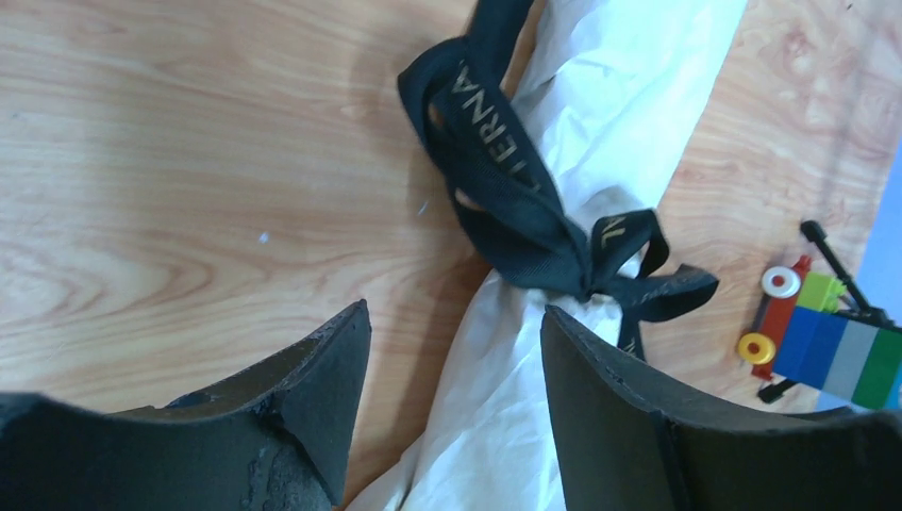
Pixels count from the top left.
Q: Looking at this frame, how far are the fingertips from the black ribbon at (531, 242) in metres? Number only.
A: 0.043
